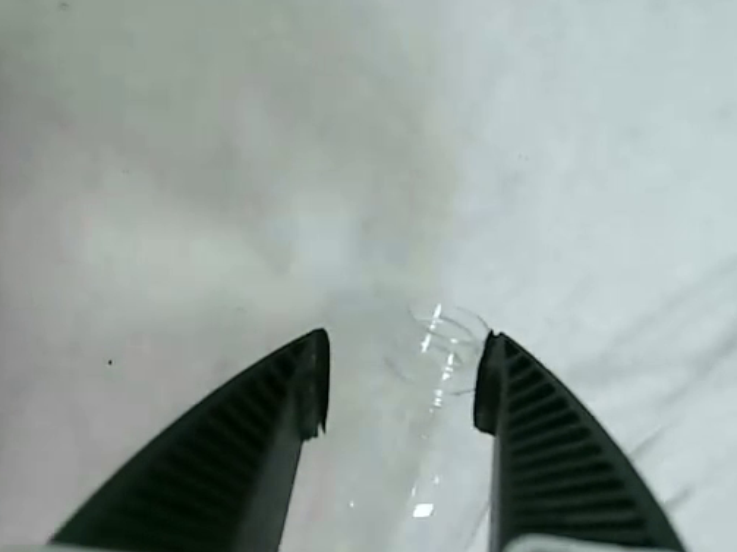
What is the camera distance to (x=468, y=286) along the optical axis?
0.154m

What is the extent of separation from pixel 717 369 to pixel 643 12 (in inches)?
3.40

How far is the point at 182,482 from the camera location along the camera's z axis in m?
0.095

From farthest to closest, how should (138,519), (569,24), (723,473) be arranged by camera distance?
1. (723,473)
2. (569,24)
3. (138,519)

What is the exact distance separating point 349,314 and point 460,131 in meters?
0.050

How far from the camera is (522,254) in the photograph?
0.496ft

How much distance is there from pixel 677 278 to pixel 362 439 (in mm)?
86

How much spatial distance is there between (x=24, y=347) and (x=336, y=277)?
0.078 m

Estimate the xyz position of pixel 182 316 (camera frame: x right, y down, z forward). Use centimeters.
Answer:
(-4.4, 1.0, 15.8)

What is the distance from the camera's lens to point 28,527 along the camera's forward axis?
0.181m

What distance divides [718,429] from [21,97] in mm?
180

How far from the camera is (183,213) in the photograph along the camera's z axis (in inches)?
5.85

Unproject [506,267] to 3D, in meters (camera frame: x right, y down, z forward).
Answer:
(0.032, -0.002, 0.152)

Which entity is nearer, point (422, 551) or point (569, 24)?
point (569, 24)

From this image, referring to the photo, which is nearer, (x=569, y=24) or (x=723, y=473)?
(x=569, y=24)

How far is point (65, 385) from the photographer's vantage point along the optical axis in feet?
0.542

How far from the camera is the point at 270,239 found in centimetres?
15.1

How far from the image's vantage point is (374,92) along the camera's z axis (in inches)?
5.44

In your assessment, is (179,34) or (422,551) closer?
(179,34)

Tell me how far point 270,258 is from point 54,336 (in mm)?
57

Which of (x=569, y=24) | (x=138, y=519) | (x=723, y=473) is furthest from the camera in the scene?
(x=723, y=473)

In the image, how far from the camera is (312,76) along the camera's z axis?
0.450ft

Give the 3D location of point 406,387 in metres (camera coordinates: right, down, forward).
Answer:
(0.010, 0.028, 0.165)
